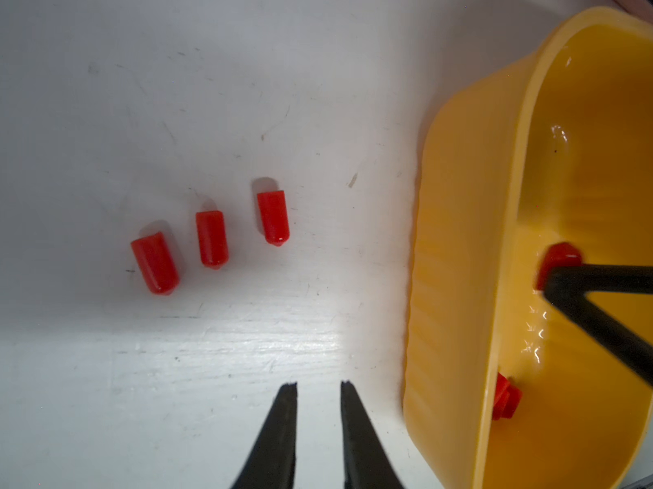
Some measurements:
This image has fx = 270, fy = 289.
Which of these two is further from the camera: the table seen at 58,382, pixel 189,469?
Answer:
Pixel 189,469.
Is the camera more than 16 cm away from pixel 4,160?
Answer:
No.
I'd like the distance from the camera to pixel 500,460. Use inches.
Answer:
7.7 in.
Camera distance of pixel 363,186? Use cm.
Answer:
14.8 cm.
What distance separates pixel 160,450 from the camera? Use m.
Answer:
0.130 m.
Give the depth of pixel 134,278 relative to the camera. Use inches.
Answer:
4.5 in.
